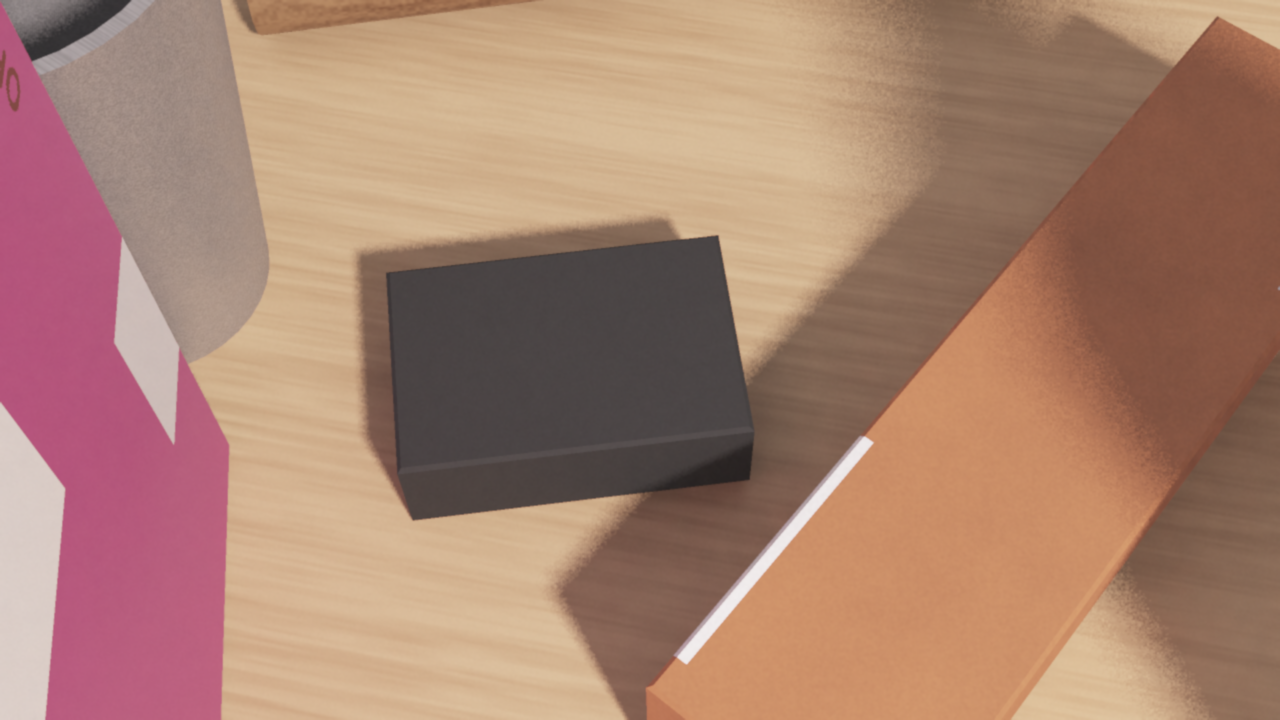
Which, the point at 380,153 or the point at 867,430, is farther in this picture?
the point at 380,153

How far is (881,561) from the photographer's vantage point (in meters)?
0.255

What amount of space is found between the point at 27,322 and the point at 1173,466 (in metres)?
0.176

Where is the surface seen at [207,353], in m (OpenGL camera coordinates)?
(-0.086, 0.001, -0.320)

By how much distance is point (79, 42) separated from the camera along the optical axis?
23.3cm

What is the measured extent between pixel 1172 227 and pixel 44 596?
0.647 ft

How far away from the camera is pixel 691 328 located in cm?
29.7

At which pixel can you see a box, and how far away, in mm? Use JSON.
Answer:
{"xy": [566, 378], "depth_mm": 292}

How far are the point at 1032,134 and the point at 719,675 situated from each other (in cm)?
15.6

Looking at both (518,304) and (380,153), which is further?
(380,153)

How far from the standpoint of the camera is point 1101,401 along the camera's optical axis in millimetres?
269

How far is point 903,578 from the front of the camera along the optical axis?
0.254 meters

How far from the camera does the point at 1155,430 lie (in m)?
0.266

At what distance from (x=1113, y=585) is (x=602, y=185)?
131mm

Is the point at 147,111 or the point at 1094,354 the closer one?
the point at 147,111

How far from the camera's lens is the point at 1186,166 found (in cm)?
29.3

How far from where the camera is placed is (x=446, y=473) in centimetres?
28.5

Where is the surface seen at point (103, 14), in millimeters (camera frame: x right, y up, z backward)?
(-100, 64, -300)
